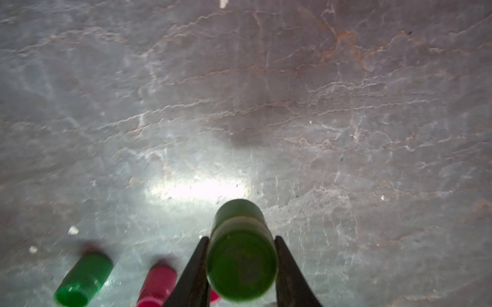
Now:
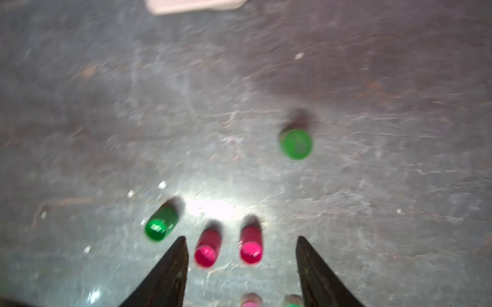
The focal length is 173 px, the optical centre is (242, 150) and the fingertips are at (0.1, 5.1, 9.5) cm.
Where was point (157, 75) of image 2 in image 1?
out of view
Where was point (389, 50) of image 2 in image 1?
out of view
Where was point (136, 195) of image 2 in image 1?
[41, 249]
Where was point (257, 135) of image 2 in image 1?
[187, 141]
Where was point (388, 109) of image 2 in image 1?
[367, 71]
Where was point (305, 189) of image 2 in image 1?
[268, 197]
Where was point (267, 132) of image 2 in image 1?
[200, 134]
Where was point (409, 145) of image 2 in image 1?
[395, 117]
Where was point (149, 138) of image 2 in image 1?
[25, 174]
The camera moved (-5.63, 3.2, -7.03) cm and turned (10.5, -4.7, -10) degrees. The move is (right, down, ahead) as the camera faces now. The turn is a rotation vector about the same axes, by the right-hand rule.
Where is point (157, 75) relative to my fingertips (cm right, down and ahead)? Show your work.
Match in image 1: out of view, so can't triangulate
Depth ≈ 22.3 cm
Right of the camera ≈ -11.1 cm
Down from the camera ≈ -9.0 cm
Offset = (right, down, depth) − fingertips = (-11.1, -9.0, 22.3) − (0.1, 5.1, 9.5) = (-11.2, -14.1, 12.8) cm
Between the fingers? no
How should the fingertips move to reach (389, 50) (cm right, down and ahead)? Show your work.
Match in image 1: out of view, so can't triangulate
Depth ≈ 20.5 cm
Right of the camera ≈ 17.5 cm
Down from the camera ≈ -11.1 cm
Offset = (right, down, depth) − fingertips = (17.5, -11.1, 20.5) − (0.1, 5.1, 9.5) = (17.4, -16.2, 11.0) cm
Between the fingers? no
